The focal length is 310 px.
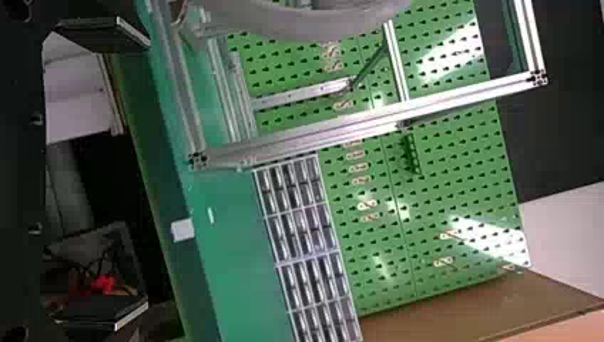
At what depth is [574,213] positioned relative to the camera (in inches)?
54.64

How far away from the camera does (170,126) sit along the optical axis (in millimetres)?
313

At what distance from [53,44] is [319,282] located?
1.017 meters

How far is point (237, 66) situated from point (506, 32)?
112.1cm

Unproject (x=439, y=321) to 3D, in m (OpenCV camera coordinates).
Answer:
(0.489, 0.532, 1.098)

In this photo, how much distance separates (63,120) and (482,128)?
4.674ft

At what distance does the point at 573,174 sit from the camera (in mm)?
1366

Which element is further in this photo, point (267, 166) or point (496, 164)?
point (496, 164)

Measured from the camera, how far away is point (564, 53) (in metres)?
1.346

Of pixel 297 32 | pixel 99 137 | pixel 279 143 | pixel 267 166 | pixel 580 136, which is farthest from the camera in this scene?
pixel 580 136

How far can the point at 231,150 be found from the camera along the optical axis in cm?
35.3

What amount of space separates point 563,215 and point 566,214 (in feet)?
0.052

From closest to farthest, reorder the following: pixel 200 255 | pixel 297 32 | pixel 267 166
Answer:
pixel 297 32, pixel 200 255, pixel 267 166

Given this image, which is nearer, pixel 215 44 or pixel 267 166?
pixel 215 44

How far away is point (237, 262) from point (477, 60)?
126.5cm

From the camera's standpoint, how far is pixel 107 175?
3.865ft

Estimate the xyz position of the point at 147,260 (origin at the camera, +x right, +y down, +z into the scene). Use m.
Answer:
(-0.614, 0.340, 1.202)

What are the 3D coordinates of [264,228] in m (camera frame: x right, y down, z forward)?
(-0.127, 0.177, 0.995)

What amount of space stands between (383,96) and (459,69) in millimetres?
334

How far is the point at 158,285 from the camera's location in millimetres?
1216

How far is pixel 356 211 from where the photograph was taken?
1211 mm

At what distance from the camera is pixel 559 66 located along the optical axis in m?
1.346

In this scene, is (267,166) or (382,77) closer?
(267,166)
